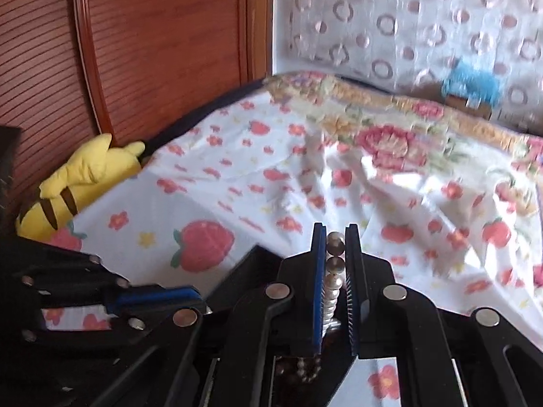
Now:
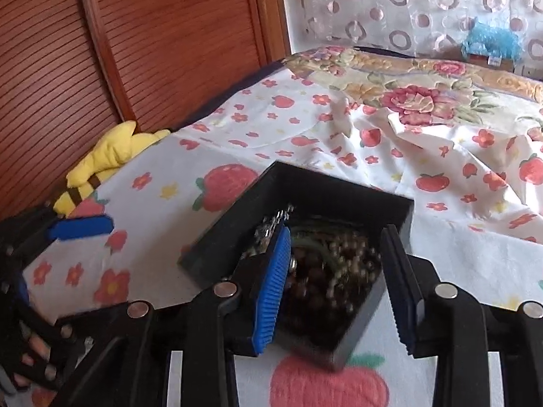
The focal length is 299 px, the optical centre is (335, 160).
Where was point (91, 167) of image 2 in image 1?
[65, 180]
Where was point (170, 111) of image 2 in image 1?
[146, 122]
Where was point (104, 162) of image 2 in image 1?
[77, 177]
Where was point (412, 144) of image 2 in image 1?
[381, 191]
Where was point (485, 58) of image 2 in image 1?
[464, 100]
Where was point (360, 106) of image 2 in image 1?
[335, 143]
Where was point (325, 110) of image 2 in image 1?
[299, 142]
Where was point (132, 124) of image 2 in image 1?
[108, 138]
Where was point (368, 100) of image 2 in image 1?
[343, 137]
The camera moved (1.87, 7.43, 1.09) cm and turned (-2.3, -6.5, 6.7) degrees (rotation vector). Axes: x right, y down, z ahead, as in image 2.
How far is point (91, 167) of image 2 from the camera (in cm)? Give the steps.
Same point in image 1: (65, 180)
Lens distortion: too large to triangulate
Estimated depth: about 49.5 cm
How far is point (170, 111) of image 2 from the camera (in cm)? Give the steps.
Same point in image 1: (146, 122)
Lens distortion: too large to triangulate
Estimated depth: about 92.2 cm
